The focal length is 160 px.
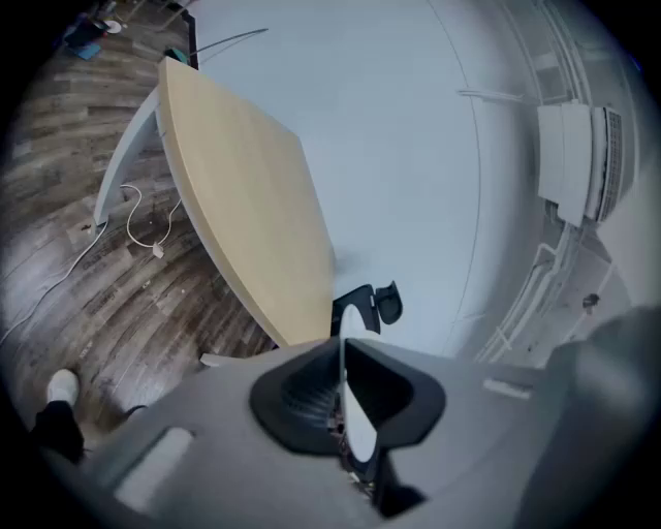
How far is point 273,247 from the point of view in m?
0.439

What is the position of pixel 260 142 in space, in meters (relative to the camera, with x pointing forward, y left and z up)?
(0.420, 0.248, 0.410)

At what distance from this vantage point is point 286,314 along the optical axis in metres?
0.435

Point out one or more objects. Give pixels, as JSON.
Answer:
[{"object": "white cable", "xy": [158, 250]}]

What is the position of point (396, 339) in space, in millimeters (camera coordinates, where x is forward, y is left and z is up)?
(2020, -885, -1094)

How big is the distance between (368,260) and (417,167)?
84.7cm

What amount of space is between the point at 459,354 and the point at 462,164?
3.458 metres

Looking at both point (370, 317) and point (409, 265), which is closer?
point (370, 317)

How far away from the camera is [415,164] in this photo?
0.937 m

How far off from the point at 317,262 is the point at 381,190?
2.368ft

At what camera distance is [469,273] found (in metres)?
1.400

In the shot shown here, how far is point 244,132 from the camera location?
33.0 centimetres

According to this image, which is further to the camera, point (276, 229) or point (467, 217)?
point (467, 217)

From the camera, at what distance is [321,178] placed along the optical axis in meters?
1.022

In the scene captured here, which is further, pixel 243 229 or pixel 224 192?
pixel 243 229

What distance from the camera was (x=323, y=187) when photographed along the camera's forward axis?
1.056 metres

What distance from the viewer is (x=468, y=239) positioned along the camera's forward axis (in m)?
1.205

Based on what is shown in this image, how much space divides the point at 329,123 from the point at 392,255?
113.7 centimetres
